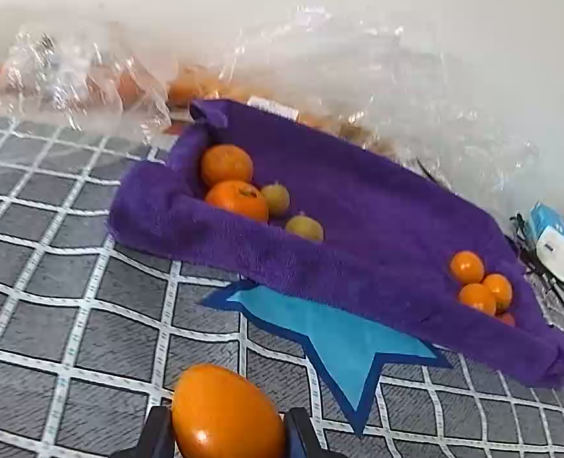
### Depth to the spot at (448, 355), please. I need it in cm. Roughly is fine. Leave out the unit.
26

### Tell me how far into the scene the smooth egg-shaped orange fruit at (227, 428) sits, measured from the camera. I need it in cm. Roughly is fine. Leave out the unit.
9

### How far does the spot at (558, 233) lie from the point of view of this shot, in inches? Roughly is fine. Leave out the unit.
19

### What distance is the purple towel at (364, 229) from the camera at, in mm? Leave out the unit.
339

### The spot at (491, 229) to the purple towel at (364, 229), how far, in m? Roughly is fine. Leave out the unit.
0.19

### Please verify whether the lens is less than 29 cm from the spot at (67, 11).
no

